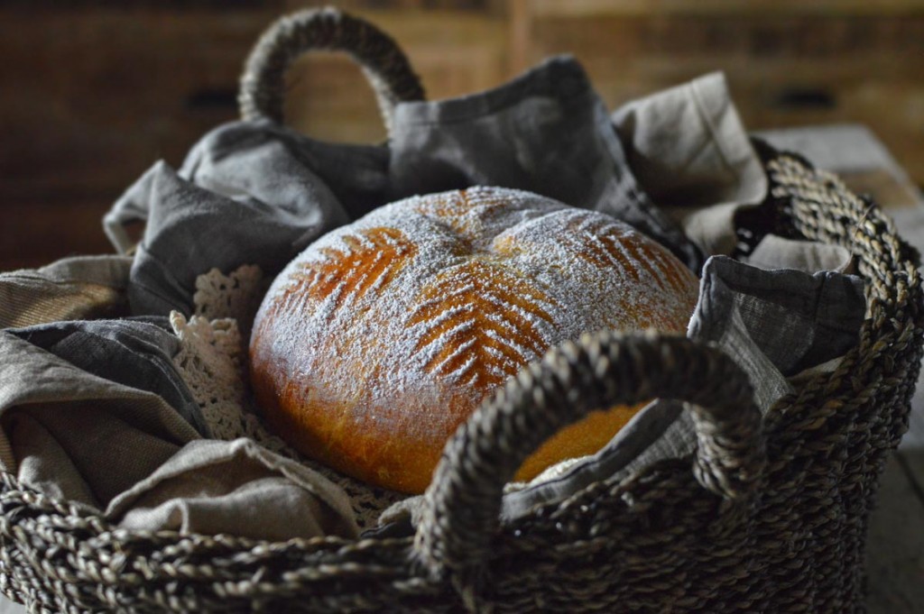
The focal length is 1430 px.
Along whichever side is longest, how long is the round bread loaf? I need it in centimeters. 21.3
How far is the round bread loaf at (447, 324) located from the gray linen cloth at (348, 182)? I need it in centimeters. 23.7
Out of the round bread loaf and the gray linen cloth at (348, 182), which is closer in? round bread loaf
